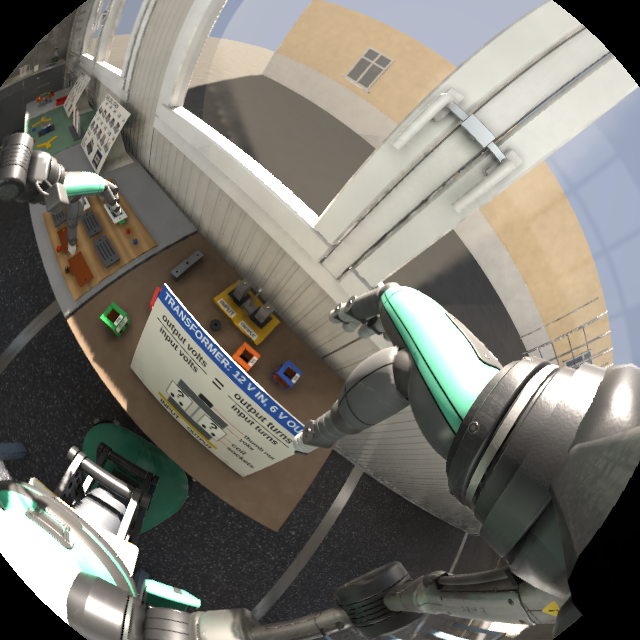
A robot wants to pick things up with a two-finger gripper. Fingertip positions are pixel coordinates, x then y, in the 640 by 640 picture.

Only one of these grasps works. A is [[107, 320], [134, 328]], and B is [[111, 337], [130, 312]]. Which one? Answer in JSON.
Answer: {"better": "B", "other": "finger_hits_object"}

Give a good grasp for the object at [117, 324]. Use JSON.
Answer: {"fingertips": [[105, 330], [126, 310]]}

